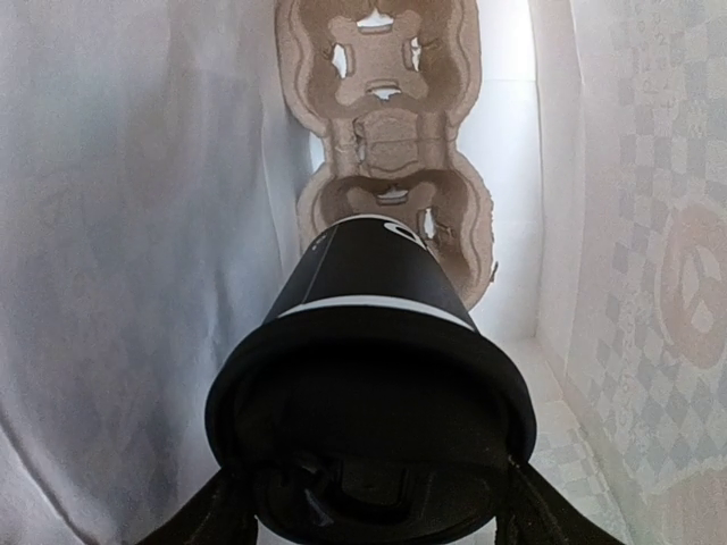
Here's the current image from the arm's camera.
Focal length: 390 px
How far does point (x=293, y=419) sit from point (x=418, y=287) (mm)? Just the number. 52
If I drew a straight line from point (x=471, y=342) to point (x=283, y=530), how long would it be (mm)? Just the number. 65
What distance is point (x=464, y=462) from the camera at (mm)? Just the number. 69
